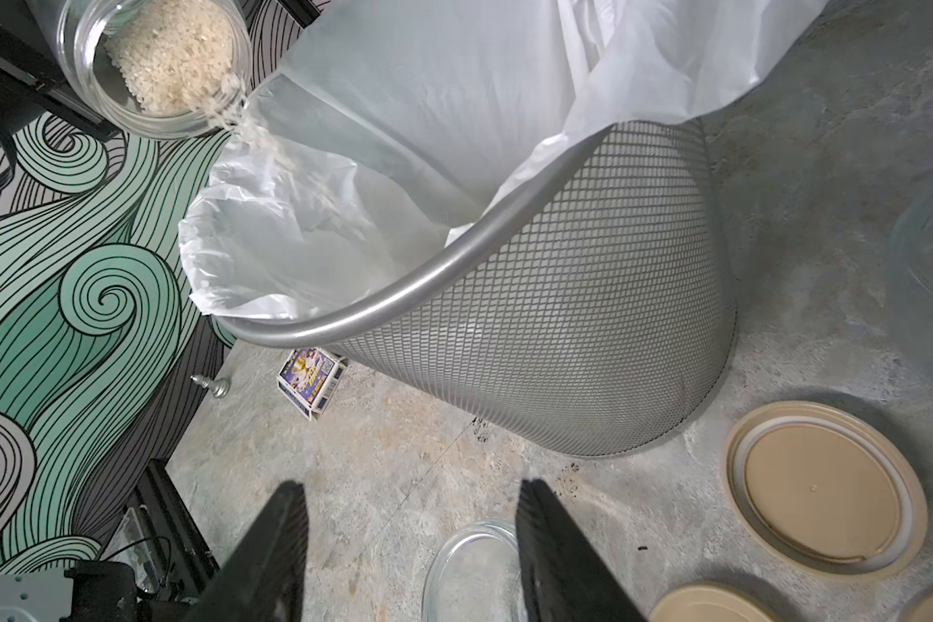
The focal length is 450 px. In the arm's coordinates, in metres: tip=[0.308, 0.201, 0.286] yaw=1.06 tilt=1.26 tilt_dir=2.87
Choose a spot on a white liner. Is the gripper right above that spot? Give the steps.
White liner: pixel (447, 55)
Spot straight below the gripper: (682, 616)
Gap right in the image ≈ -0.014 m
Gap up in the image ≈ 0.296 m
Image right, in the arm's axes = (cos(yaw), sin(yaw)) = (cos(1.06), sin(1.06)) = (0.489, 0.872)
Image up, in the arm's axes = (-sin(yaw), cos(yaw)) = (-0.872, 0.489)
Move = gap right × image right + gap up × image up = -0.014 × (0.489, 0.872) + 0.296 × (-0.872, 0.489) = (-0.265, 0.133) m
Target = tip + move = (0.308, 0.201) + (-0.265, 0.133) = (0.043, 0.334) m
Distance to move = √((-0.265)² + 0.133²) = 0.297 m
Lined up (within 0.02 m)? 0.297 ≥ 0.02, so no
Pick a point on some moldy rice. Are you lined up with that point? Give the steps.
Moldy rice: pixel (173, 48)
Spot straight below the gripper: (682, 616)
Gap right in the image ≈ -0.092 m
Gap up in the image ≈ 0.182 m
Image right, in the arm's axes = (cos(yaw), sin(yaw)) = (cos(1.06), sin(1.06)) = (0.489, 0.872)
Image up, in the arm's axes = (-sin(yaw), cos(yaw)) = (-0.872, 0.489)
Move = gap right × image right + gap up × image up = -0.092 × (0.489, 0.872) + 0.182 × (-0.872, 0.489) = (-0.204, 0.009) m
Target = tip + move = (0.308, 0.201) + (-0.204, 0.009) = (0.104, 0.210) m
Distance to move = √((-0.204)² + 0.009²) = 0.204 m
Lined up (within 0.02 m)? 0.204 ≥ 0.02, so no
